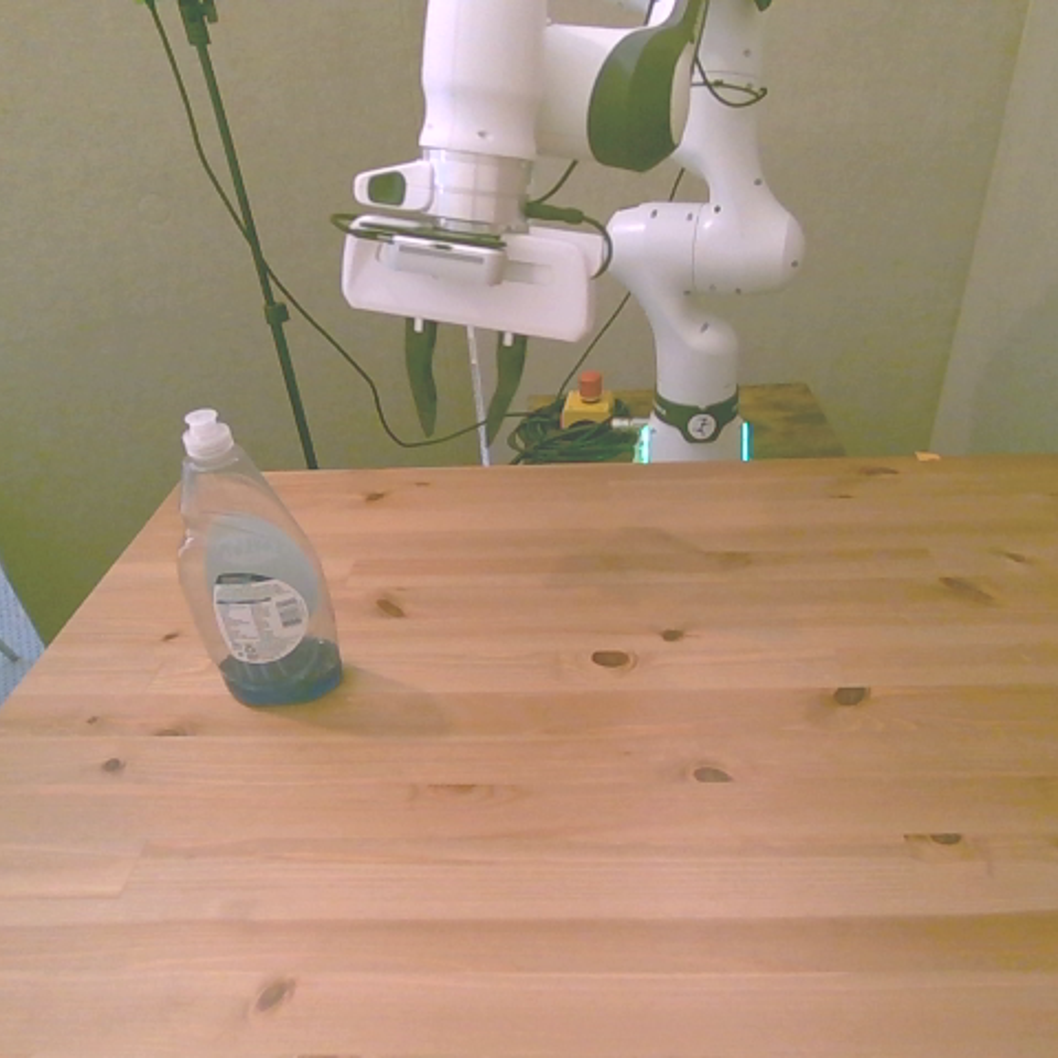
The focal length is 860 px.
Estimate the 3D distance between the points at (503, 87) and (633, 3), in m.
0.278
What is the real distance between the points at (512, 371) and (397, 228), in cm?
13.6
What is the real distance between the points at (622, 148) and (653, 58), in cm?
6.3
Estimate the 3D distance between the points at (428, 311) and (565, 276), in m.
0.113
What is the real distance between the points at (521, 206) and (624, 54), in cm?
13.0
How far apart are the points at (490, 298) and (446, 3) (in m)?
0.194
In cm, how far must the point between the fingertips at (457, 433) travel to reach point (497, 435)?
4.0
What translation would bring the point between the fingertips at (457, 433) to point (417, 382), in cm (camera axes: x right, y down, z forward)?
-3.0, -3.9, -2.2
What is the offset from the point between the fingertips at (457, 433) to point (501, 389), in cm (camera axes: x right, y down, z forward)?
4.0, -3.2, -3.5
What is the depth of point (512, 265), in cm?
65.0
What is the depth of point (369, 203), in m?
0.638
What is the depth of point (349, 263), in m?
0.669
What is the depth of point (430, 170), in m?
0.612
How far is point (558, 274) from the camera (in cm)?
64.4
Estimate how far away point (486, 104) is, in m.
0.589
